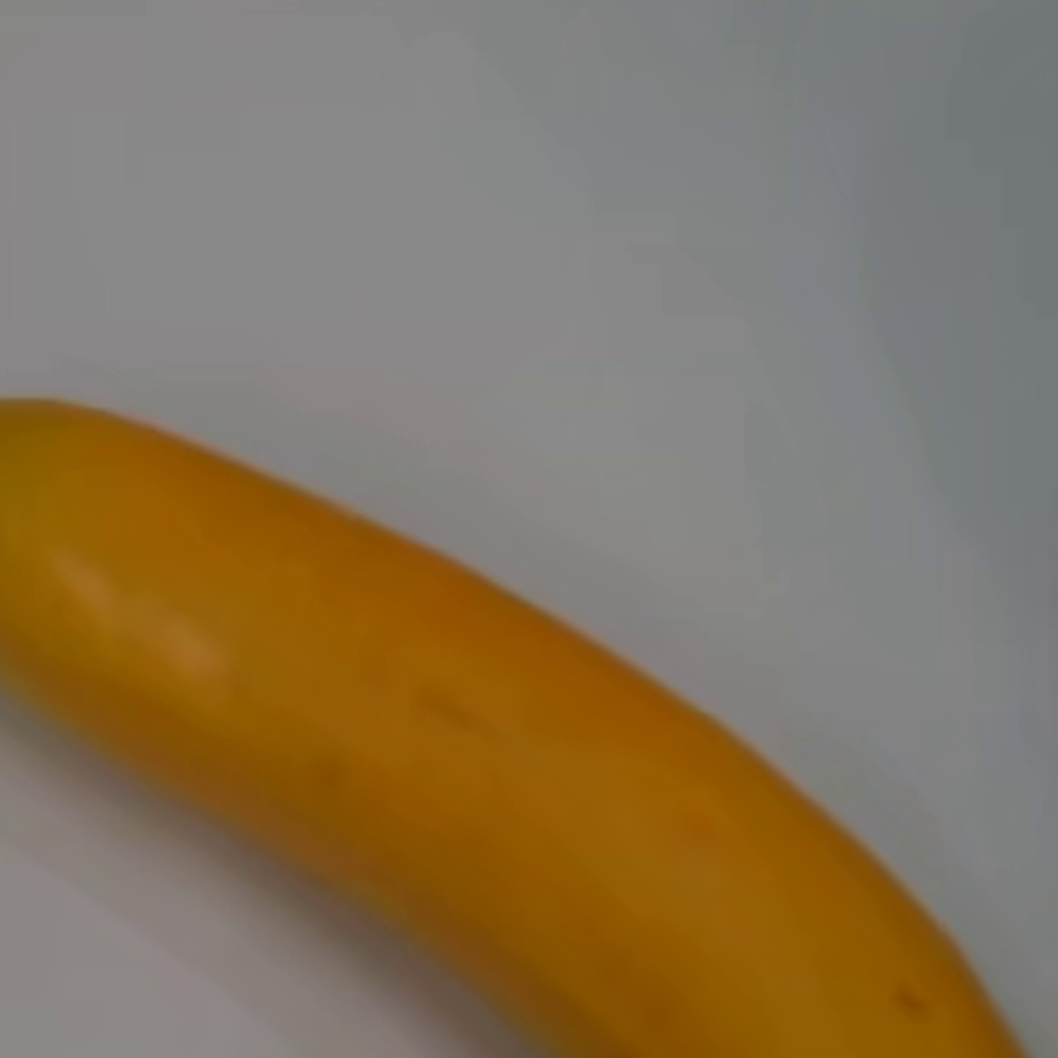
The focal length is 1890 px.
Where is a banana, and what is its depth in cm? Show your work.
Pixel: (284, 664)
Endpoints: (392, 920), (602, 650)
Apparent size = sqrt((602 - 392)^2 + (920 - 650)^2) = 342 px
True size: about 3.7 cm
Depth = focal length * true size / apparent size = 1890 * 3.7 / 342 = 20.4 cm
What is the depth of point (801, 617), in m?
0.256
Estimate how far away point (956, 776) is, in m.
0.243
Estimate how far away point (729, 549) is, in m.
0.262
